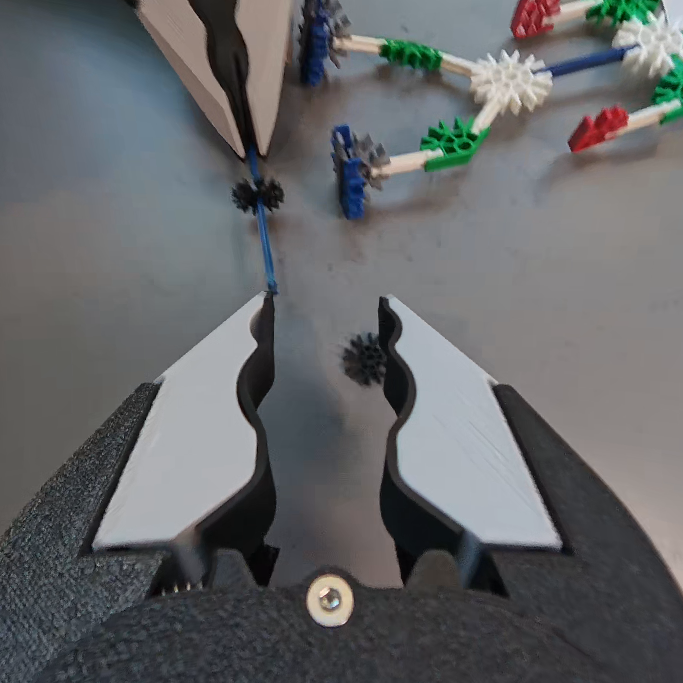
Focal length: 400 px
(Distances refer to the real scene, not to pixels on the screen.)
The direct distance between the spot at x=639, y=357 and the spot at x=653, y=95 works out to 13 centimetres.
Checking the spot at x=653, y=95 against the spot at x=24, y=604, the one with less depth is the spot at x=24, y=604.
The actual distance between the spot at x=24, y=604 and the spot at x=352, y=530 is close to 12 centimetres.
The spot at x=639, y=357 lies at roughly 18 centimetres from the camera.
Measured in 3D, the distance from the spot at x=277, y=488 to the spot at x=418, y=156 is 15 centimetres.
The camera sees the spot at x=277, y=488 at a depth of 16 centimetres.
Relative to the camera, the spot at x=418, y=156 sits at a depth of 18 centimetres.
